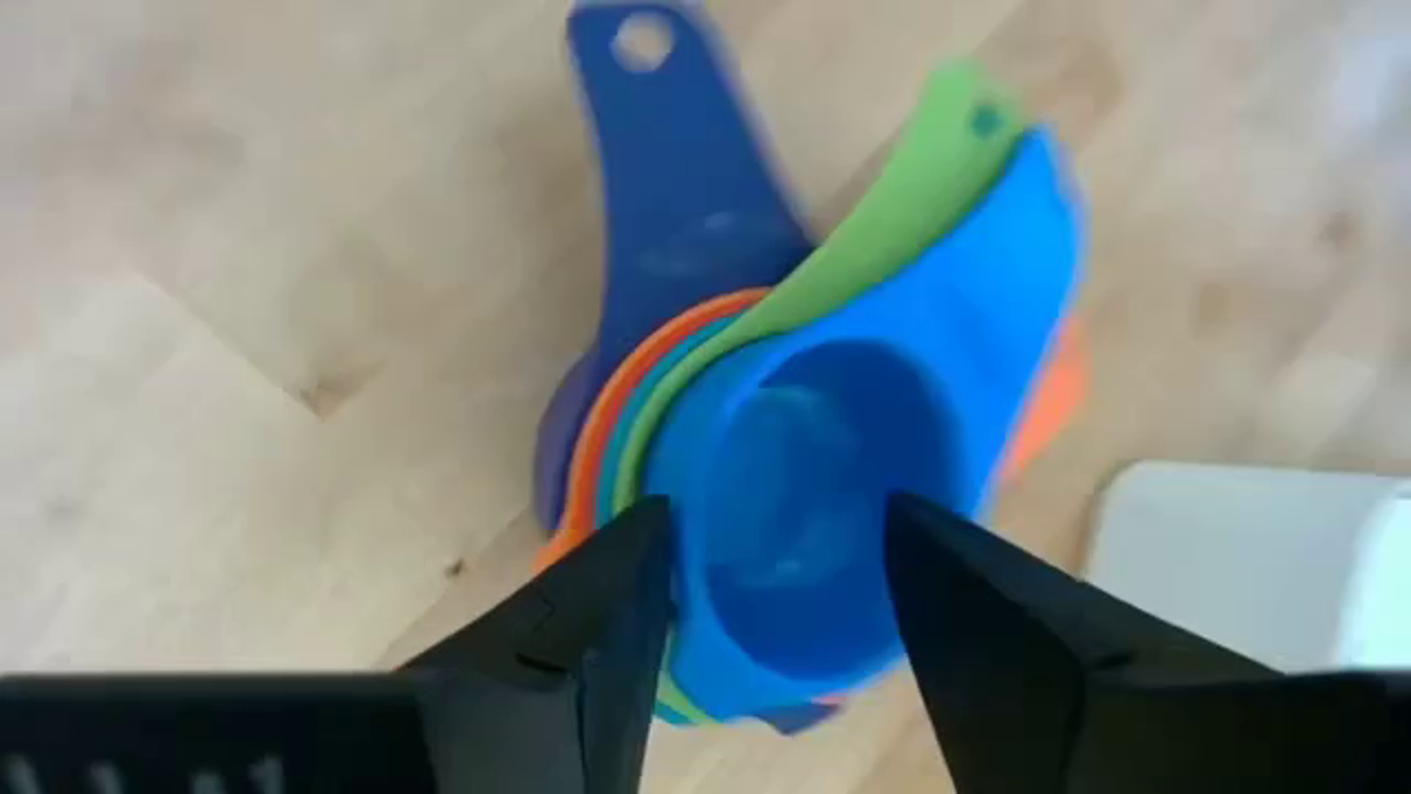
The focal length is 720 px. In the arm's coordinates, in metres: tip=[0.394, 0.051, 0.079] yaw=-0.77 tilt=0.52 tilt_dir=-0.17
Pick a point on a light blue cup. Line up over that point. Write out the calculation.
Light blue cup: at (816, 486)
Going straight down, the gripper lands at: (718, 503)
Gap right in the picture ≈ 0.019 m
Gap up in the picture ≈ 0.002 m
Picture right, in the arm's axes = (cos(yaw), sin(yaw)) = (cos(-0.77), sin(-0.77)) = (0.718, -0.696)
Picture up, in the arm's axes = (-sin(yaw), cos(yaw)) = (0.696, 0.718)
Move = gap right × picture right + gap up × picture up = 0.019 × (0.718, -0.696) + 0.002 × (0.696, 0.718) = (0.015, -0.012) m
Goal = tip + move = (0.394, 0.051) + (0.015, -0.012) = (0.409, 0.039) m
Distance to move = √(0.015² + (-0.012)²) = 0.019 m
Lined up to begin with (within 0.02 m)? 0.019 < 0.02, so yes
